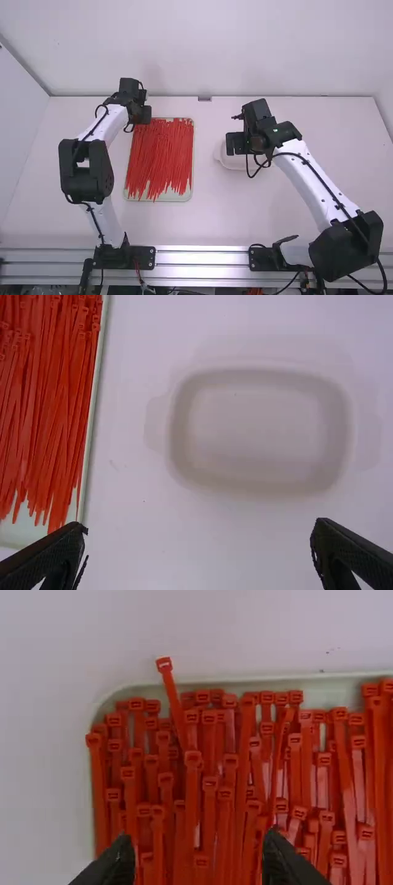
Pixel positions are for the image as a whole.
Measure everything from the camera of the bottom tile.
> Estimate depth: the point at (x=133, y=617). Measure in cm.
Around 21.3cm
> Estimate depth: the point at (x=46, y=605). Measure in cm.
Around 21.4cm
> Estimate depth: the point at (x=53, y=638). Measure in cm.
Around 21.3cm
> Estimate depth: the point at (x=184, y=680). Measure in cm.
Around 20.1cm
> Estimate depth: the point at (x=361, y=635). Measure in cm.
Around 21.0cm
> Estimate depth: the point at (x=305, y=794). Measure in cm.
Around 19.9cm
